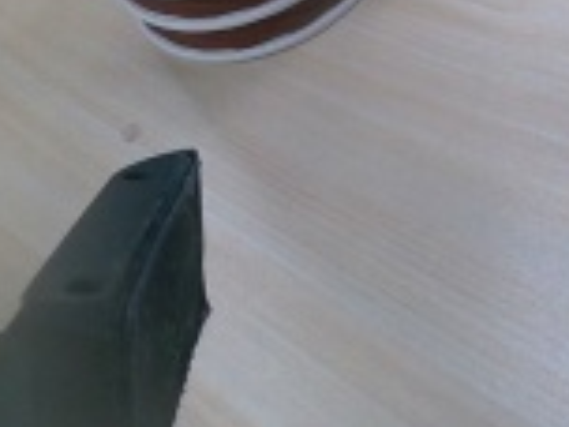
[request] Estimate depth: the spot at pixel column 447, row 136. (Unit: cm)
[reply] Somewhere near 20 centimetres.
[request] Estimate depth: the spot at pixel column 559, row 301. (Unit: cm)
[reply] Somewhere near 17 centimetres.
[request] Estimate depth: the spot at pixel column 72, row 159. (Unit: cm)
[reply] Somewhere near 24 centimetres.
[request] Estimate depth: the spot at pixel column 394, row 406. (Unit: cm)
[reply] Somewhere near 17 centimetres.
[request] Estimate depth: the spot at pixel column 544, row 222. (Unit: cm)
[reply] Somewhere near 18 centimetres.
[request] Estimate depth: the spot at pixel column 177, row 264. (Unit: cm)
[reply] Somewhere near 9 centimetres.
